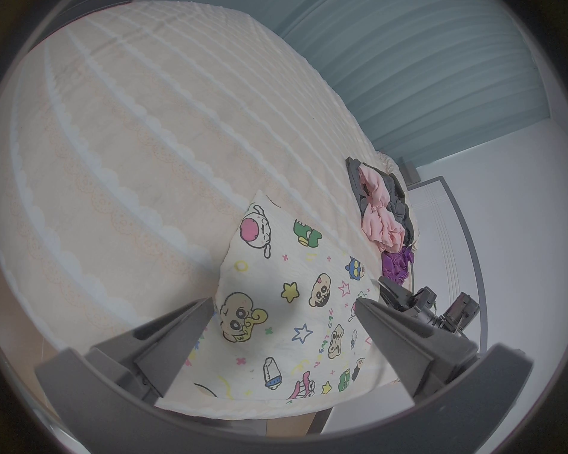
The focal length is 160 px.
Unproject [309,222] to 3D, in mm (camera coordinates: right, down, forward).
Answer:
(42, -8, 252)

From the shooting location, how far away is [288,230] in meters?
0.181

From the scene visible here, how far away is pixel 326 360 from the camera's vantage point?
0.524 feet

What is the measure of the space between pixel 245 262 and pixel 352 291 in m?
0.183

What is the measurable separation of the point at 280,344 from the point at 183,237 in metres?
0.136

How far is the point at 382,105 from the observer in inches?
38.13

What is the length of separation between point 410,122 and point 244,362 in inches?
71.09

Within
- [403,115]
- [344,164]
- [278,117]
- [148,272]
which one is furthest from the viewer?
[403,115]

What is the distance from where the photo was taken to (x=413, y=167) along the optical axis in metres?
1.244

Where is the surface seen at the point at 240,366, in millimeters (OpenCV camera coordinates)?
(-34, 112, 95)

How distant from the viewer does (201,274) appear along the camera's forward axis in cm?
12.9

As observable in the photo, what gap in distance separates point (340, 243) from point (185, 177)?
284 millimetres

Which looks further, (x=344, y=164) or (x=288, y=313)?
(x=344, y=164)

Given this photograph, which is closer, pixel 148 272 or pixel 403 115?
pixel 148 272

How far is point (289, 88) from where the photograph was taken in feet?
1.189

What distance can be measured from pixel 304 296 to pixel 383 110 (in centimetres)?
160.4

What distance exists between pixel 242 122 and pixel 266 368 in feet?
1.024

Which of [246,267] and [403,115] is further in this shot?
[403,115]

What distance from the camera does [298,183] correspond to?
0.258 metres

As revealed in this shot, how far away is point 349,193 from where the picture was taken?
39.2 cm

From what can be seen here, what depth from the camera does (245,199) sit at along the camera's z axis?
18.2cm

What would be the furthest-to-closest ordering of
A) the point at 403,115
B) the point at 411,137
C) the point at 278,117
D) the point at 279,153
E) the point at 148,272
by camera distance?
the point at 411,137
the point at 403,115
the point at 278,117
the point at 279,153
the point at 148,272

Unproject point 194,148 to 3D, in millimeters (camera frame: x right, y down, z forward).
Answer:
(-102, -90, 152)
